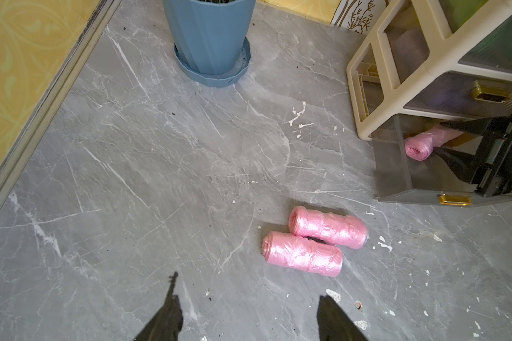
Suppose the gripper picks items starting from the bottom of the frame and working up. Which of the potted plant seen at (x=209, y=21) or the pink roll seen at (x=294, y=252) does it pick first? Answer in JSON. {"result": "the pink roll"}
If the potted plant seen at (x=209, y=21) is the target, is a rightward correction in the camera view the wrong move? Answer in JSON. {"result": "yes"}
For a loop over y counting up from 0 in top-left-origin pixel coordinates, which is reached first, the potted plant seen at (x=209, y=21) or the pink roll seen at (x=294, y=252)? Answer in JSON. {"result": "the potted plant"}
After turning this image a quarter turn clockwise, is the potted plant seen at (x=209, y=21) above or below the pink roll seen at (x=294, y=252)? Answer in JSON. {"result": "above"}
